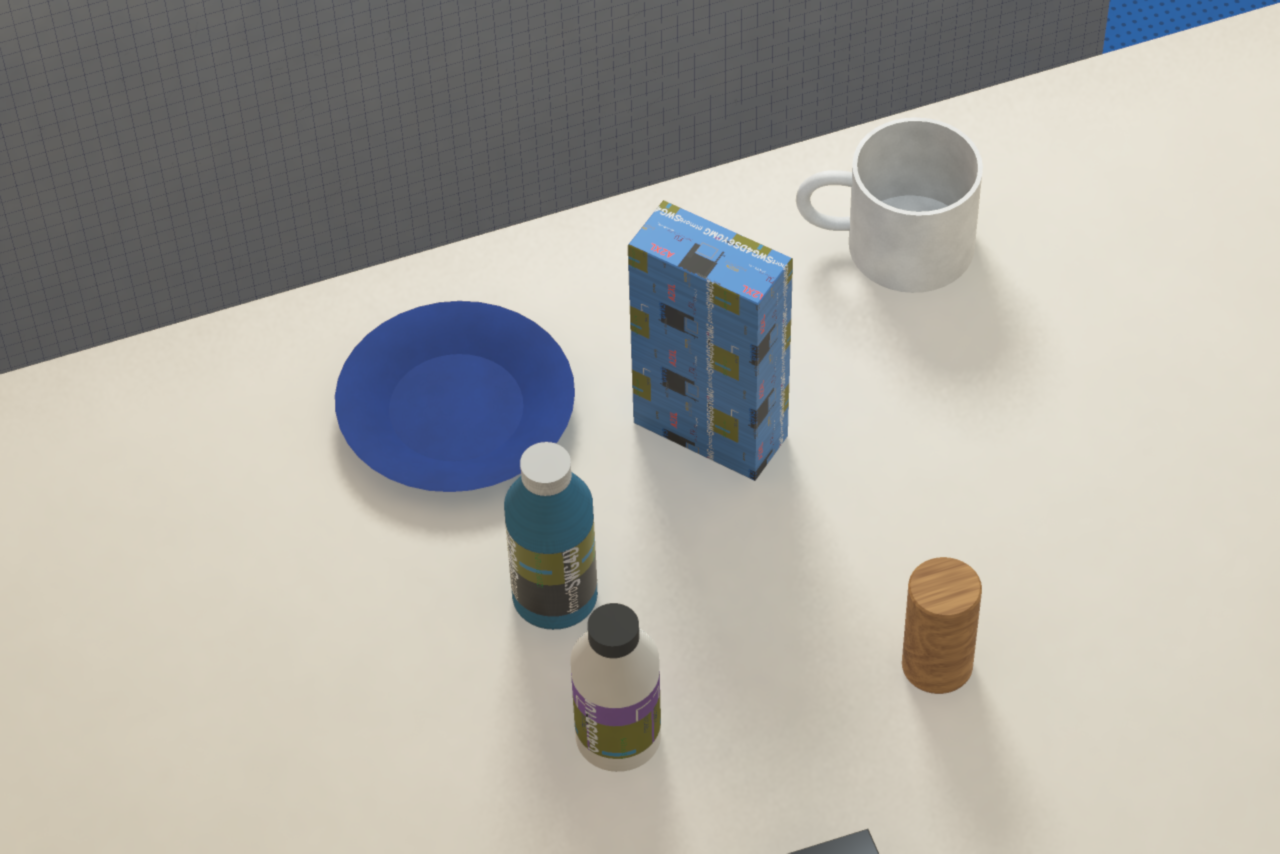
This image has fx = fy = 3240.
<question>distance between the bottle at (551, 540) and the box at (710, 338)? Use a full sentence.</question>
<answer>A straight line from the bottle at (551, 540) to the box at (710, 338) would be 0.16 m long.</answer>
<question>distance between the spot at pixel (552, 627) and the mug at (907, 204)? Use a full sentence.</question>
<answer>A straight line from the spot at pixel (552, 627) to the mug at (907, 204) would be 0.42 m long.</answer>
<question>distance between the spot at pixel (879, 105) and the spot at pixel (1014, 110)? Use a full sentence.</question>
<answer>A straight line from the spot at pixel (879, 105) to the spot at pixel (1014, 110) would be 0.41 m long.</answer>
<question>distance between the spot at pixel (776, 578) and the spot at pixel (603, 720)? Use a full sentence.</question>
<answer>A straight line from the spot at pixel (776, 578) to the spot at pixel (603, 720) would be 0.18 m long.</answer>
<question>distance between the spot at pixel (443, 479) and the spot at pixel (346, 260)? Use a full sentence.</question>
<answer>A straight line from the spot at pixel (443, 479) to the spot at pixel (346, 260) would be 0.55 m long.</answer>
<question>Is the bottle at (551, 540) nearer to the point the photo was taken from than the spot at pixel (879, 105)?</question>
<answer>Yes.</answer>
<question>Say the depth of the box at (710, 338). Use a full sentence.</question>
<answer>The distance between the camera and the box at (710, 338) comes out to 1.99 m.</answer>
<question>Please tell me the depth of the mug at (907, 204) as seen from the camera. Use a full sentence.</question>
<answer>Looking through the camera, the mug at (907, 204) is about 2.22 m away.</answer>
